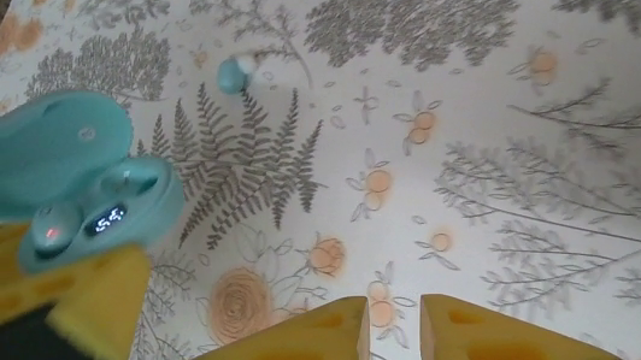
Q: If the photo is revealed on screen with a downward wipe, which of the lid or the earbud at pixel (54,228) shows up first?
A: the lid
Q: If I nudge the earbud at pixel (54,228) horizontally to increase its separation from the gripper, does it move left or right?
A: left
